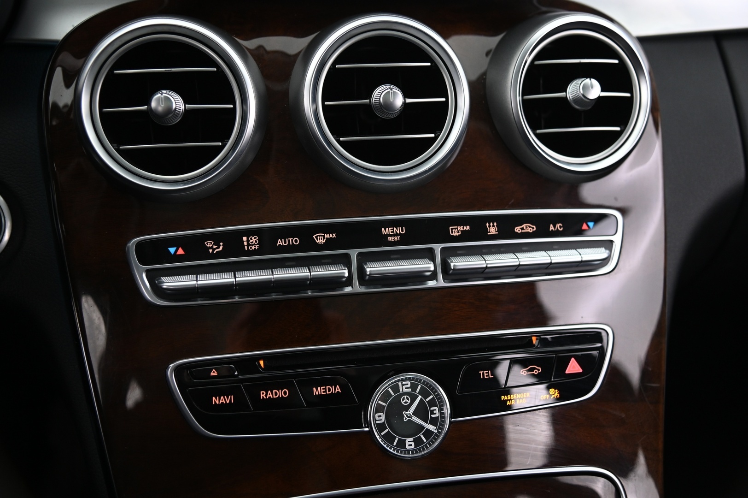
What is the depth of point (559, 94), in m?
0.404
